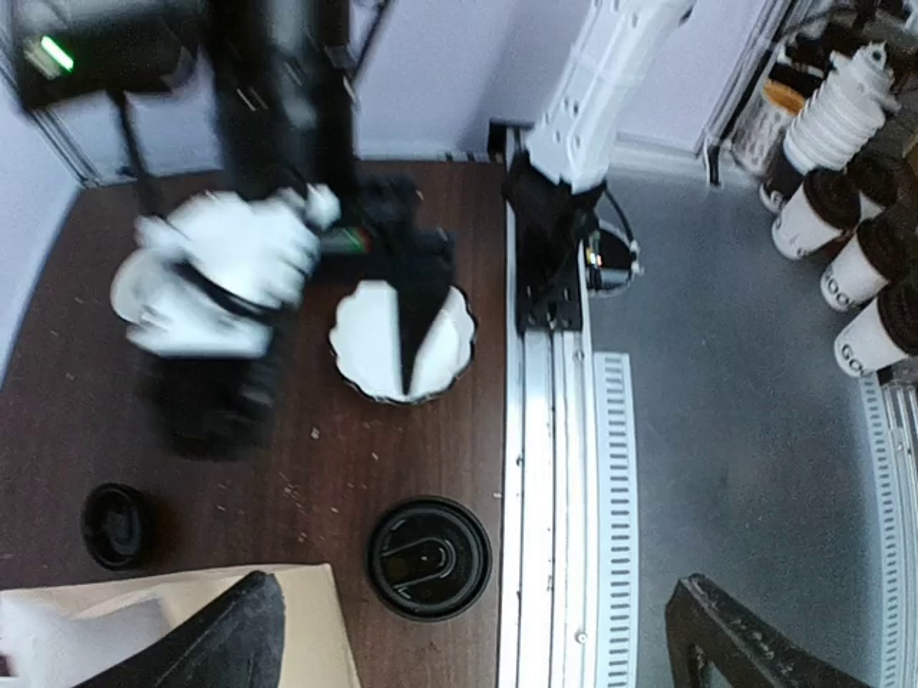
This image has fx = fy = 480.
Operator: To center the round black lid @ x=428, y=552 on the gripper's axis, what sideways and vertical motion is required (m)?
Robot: left by 0.031 m; down by 0.154 m
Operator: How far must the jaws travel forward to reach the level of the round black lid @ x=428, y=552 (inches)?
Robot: around 6.2 in
